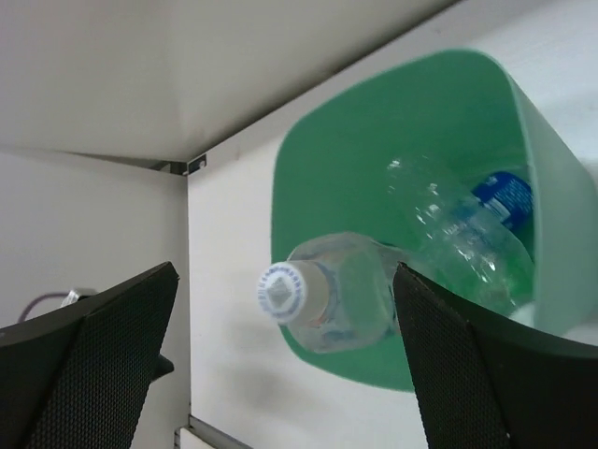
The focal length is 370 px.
distance from the point at (49, 333) to the deep blue label at (505, 192) ... 385 mm.
extra depth of the deep blue label at (505, 192) over the point at (507, 433) ... 289 mm.
camera depth of the point at (20, 50) ... 526 mm.
viewer distance to the point at (49, 333) ... 81 mm.
closer to camera (the point at (300, 221) vs the point at (13, 171)) ... The point at (300, 221).
depth at the point at (440, 167) ... 379 mm.
est. distance the point at (20, 50) to the point at (13, 171) ... 426 mm.
the point at (434, 120) depth (from camera) ... 294 mm.
